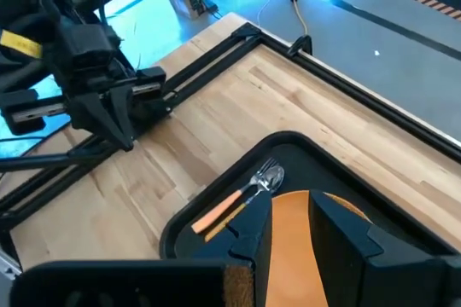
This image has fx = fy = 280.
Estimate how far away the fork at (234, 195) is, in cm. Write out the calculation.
True size ≈ 20.5 cm
Endpoints: (193, 231), (275, 161)
Size in pixels = √((275 − 193)² + (231 − 161)²) = 108 px
Distance = focal length × true size ÷ size in pixels = 280 × 20.5 ÷ 108 = 53.1 cm
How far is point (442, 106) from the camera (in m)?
1.563
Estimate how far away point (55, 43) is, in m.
0.298
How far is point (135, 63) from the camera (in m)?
2.085
